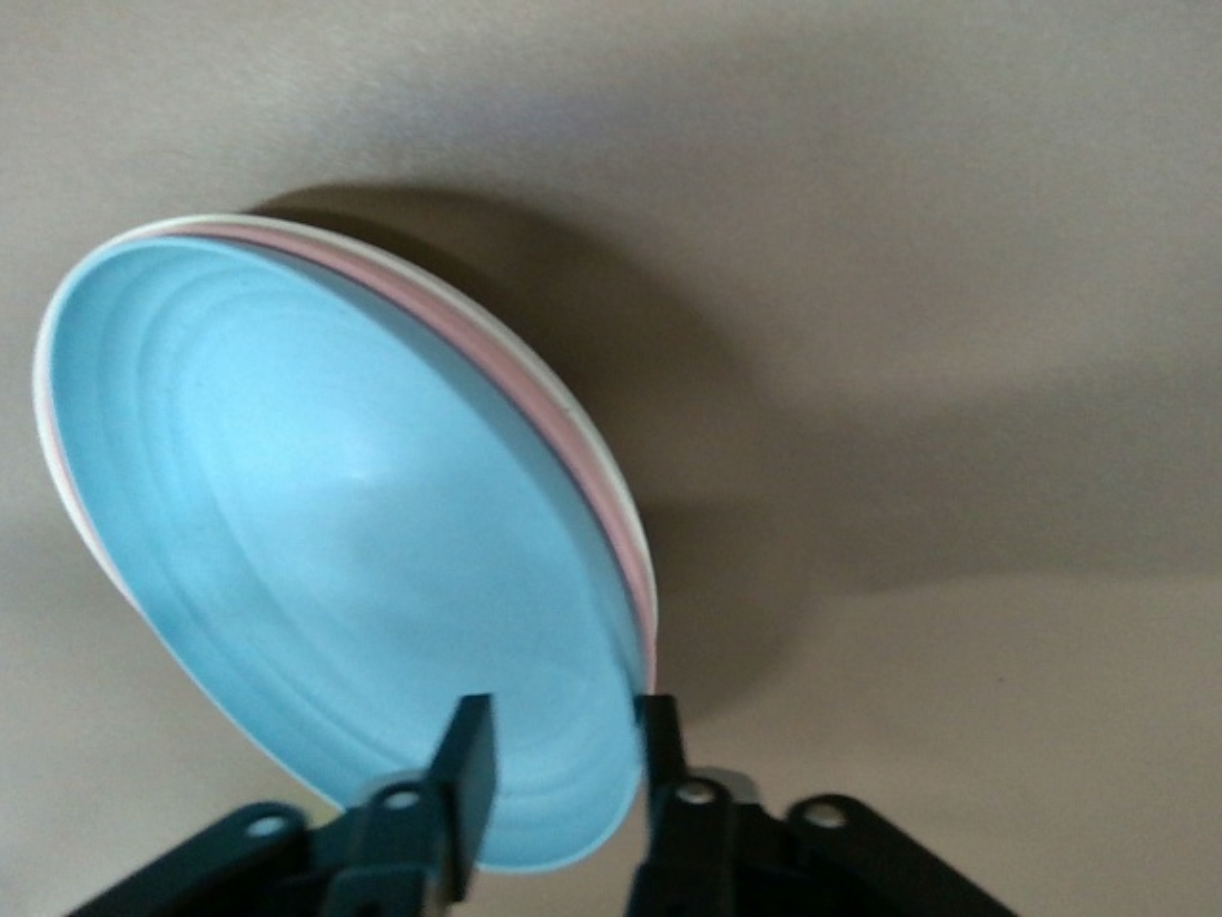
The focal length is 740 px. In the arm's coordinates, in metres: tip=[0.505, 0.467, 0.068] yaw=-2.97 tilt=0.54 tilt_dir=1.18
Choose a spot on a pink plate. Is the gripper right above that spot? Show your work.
Pink plate: pixel (575, 446)
Spot straight below the gripper: (648, 541)
Error right in the picture ≈ -0.005 m
Error up in the picture ≈ 0.058 m
Picture right, in the arm's axes = (cos(yaw), sin(yaw)) = (cos(-2.97), sin(-2.97)) = (-0.985, -0.171)
Picture up, in the arm's axes = (-sin(yaw), cos(yaw)) = (0.171, -0.985)
Move = error right · picture right + error up · picture up = -0.005 · (-0.985, -0.171) + 0.058 · (0.171, -0.985) = (0.015, -0.056) m
Goal = tip + move = (0.505, 0.467) + (0.015, -0.056) = (0.520, 0.411) m
Length of the move = √(0.015² + (-0.056)²) = 0.058 m
Lined up (within 0.02 m)? 0.058 ≥ 0.02, so no
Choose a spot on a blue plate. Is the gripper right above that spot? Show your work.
Blue plate: pixel (327, 554)
Spot straight below the gripper: (648, 541)
Error right in the picture ≈ -0.101 m
Error up in the picture ≈ -0.012 m
Picture right, in the arm's axes = (cos(yaw), sin(yaw)) = (cos(-2.97), sin(-2.97)) = (-0.985, -0.171)
Picture up, in the arm's axes = (-sin(yaw), cos(yaw)) = (0.171, -0.985)
Move = error right · picture right + error up · picture up = -0.101 · (-0.985, -0.171) + (-0.012) · (0.171, -0.985) = (0.097, 0.029) m
Goal = tip + move = (0.505, 0.467) + (0.097, 0.029) = (0.602, 0.496) m
Length of the move = √(0.097² + 0.029²) = 0.101 m
Lined up (within 0.02 m)? 0.101 ≥ 0.02, so no
